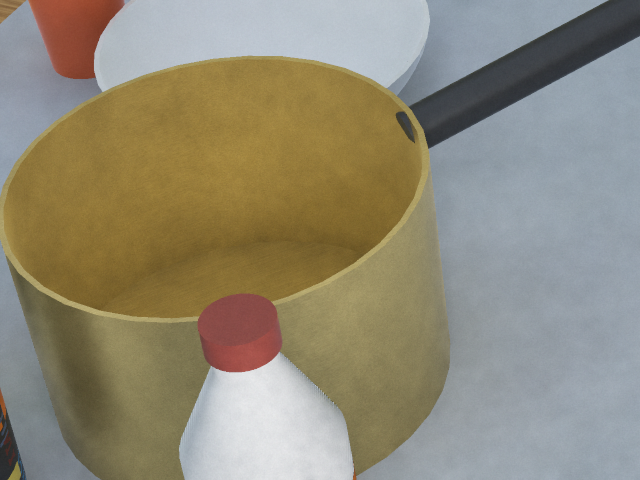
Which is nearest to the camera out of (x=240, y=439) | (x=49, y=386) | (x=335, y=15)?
(x=240, y=439)

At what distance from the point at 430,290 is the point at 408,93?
0.842 feet

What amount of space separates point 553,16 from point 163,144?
28.4cm

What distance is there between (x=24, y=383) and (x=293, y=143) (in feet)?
0.583

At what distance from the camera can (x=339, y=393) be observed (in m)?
1.119

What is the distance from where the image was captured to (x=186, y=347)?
1.084 m

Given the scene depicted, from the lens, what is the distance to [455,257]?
1267 mm

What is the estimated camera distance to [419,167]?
1.175m

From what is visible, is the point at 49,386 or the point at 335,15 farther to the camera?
the point at 335,15

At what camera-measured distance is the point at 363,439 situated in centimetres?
114.3

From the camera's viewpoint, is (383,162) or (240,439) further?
(383,162)

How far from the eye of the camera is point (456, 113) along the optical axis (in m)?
1.171

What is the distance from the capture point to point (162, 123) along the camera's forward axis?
124.3 centimetres

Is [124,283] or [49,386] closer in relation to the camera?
[49,386]

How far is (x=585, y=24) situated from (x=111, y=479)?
306mm

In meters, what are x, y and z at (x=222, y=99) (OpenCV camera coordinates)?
(-0.048, -0.069, 1.241)

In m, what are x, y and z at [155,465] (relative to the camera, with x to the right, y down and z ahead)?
(-0.074, 0.102, 1.139)

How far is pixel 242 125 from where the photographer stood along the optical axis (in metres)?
1.250

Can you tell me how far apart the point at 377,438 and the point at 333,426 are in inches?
7.53

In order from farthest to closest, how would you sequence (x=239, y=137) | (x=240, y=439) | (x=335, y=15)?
(x=335, y=15)
(x=239, y=137)
(x=240, y=439)

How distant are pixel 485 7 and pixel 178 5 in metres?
0.175

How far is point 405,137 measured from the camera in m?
1.185

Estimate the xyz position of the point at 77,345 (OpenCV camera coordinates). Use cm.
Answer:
(-10.7, 4.6, 111.1)
